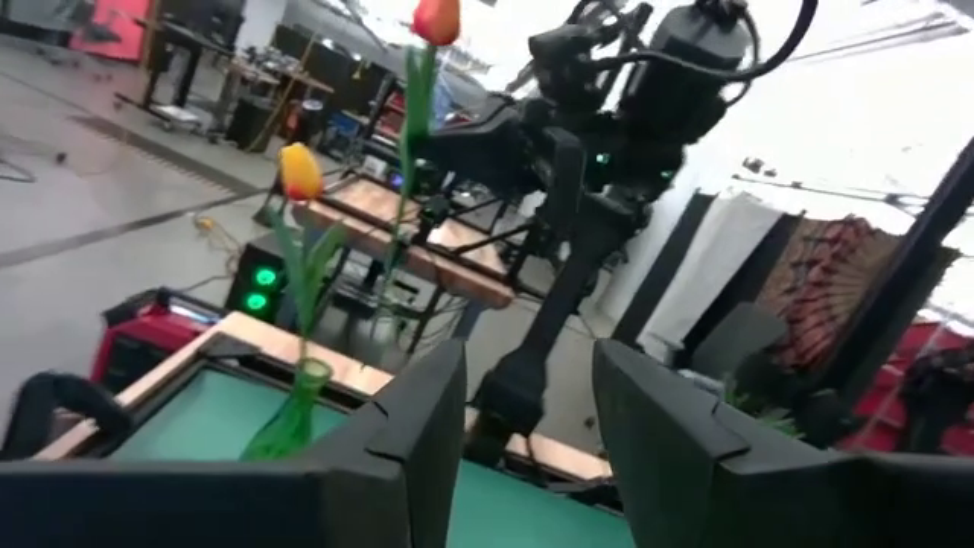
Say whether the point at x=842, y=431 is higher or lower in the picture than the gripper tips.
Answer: lower
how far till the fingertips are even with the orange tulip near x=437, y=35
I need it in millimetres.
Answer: around 255mm
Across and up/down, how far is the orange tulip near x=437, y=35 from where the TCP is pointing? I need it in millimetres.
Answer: 45mm left / 94mm up
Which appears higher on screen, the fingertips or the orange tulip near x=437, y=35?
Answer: the orange tulip near x=437, y=35
